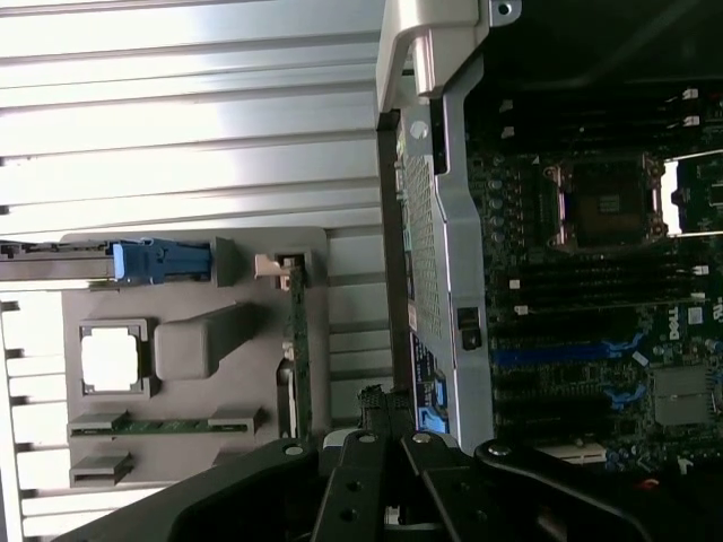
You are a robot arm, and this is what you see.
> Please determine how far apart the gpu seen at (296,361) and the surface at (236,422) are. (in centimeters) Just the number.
9.3
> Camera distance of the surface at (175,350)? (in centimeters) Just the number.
22.5
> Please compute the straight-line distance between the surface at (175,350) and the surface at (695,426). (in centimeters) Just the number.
40.0
